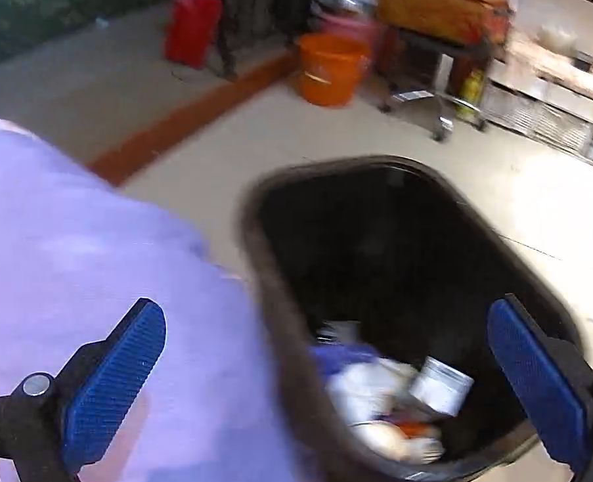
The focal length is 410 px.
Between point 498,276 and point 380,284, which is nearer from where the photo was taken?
point 498,276

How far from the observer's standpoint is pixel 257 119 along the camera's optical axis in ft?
5.12

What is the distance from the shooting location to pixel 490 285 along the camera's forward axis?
1.131 ft

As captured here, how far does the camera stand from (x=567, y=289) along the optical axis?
102.6 cm

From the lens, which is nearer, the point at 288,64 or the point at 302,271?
the point at 302,271

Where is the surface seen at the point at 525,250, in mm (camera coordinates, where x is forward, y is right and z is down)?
(1135, 720, 49)

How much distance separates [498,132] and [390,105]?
53.5 centimetres

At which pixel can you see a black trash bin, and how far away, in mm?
(393, 219), 434 mm

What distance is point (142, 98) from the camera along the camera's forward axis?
1.36m

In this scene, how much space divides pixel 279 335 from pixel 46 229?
172 millimetres

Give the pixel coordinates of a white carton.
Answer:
[442,387]

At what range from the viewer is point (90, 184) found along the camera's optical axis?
0.27m

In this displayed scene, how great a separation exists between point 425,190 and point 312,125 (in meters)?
1.22

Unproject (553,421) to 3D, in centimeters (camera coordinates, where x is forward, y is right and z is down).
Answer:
(6.8, 5.3, 4.1)

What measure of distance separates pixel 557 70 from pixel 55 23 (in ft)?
8.59

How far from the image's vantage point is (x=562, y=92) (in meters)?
1.41

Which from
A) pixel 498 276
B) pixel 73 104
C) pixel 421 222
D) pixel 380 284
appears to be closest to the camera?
pixel 498 276

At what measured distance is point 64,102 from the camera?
132.3 centimetres

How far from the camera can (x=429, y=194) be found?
0.40m
